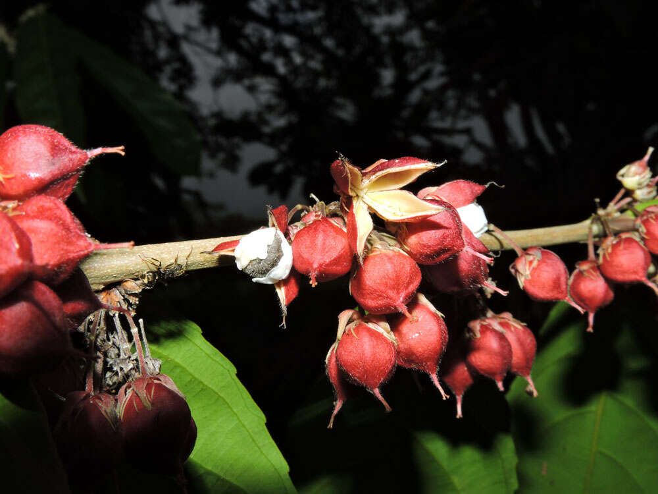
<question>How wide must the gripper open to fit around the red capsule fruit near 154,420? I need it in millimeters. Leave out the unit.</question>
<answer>11</answer>
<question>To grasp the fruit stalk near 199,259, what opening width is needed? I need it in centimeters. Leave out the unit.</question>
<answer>0.5</answer>
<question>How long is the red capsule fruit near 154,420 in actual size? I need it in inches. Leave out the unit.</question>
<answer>1.1</answer>
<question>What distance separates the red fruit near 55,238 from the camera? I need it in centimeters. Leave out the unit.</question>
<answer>9.2</answer>
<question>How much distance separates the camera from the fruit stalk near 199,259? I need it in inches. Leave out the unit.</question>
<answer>4.7</answer>
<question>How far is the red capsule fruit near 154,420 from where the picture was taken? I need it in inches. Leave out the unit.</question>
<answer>4.1</answer>
